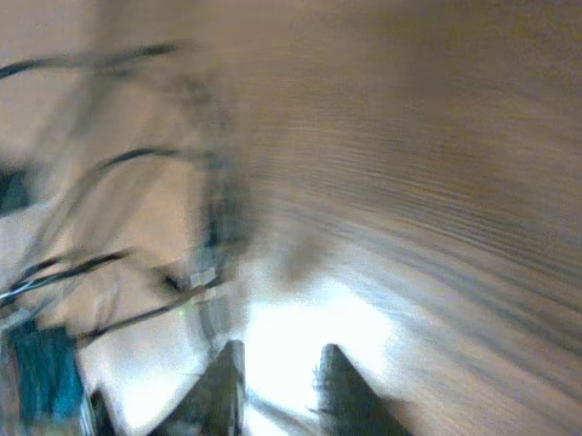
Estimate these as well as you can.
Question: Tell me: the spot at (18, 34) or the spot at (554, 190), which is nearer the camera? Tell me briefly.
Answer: Looks like the spot at (554, 190).

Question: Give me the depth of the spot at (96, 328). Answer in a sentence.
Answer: I'd estimate 569 millimeters.

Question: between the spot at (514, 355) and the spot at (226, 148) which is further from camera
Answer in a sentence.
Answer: The spot at (226, 148) is farther.

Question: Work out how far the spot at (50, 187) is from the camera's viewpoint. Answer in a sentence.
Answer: I'd say 749 millimeters.

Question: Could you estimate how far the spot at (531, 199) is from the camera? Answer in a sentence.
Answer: It's roughly 114 millimeters from the lens.

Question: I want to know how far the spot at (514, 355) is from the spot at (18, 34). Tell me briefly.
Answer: approx 845 millimeters

